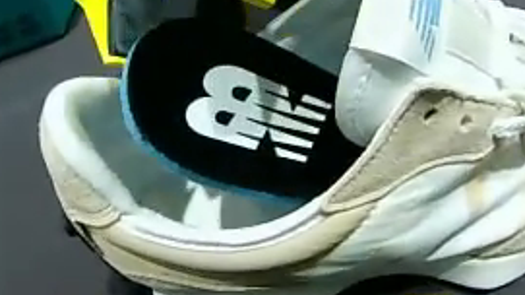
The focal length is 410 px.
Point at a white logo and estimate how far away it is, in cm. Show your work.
Position in the image: (245, 109)
Edge pixels: (207, 96), (315, 139)
Size in pixels = √((315 - 207)² + (139 - 96)²) = 116 px
Actual size ≈ 3.6 cm
Distance from the camera = focal length × actual size / size in pixels = 410 × 3.6 / 116 = 12.7 cm
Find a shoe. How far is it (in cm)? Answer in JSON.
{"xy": [494, 132], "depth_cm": 11.2}
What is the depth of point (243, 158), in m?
0.117
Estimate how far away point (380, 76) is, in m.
0.094
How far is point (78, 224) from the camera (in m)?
0.124
